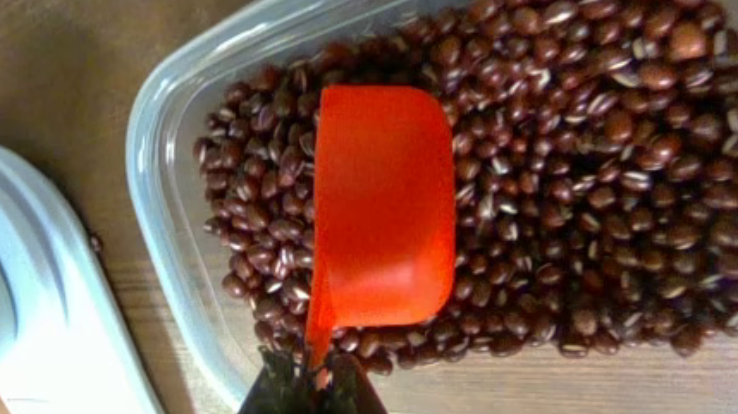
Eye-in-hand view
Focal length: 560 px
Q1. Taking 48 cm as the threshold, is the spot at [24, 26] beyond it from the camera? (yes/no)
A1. No.

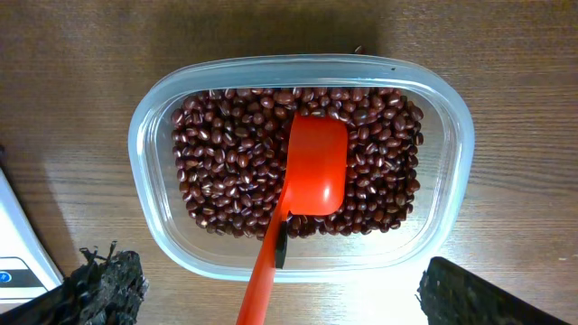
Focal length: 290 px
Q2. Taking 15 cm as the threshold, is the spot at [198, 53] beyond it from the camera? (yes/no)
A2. Yes.

